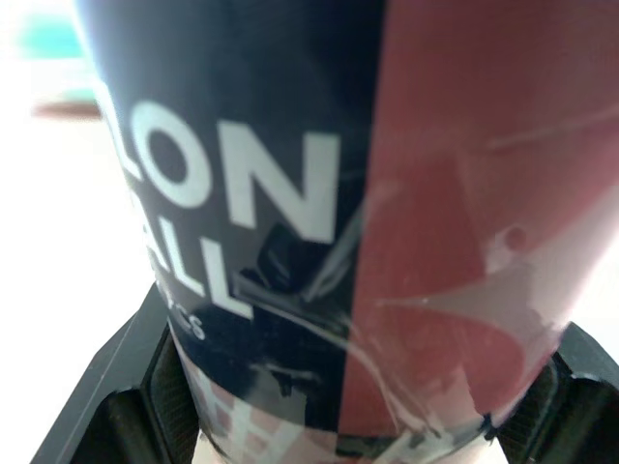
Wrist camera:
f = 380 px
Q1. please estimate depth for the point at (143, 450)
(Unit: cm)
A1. 6.2 cm, roughly.

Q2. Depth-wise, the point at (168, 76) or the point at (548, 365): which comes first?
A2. The point at (168, 76), it seems.

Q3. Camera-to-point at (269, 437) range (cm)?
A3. The point at (269, 437) sits about 6.1 cm away.

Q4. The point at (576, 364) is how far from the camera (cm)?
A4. It's 6.1 cm away.

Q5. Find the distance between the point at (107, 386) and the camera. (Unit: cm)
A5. It's about 5.9 cm away.

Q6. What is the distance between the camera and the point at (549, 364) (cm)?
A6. Close to 6.2 cm.

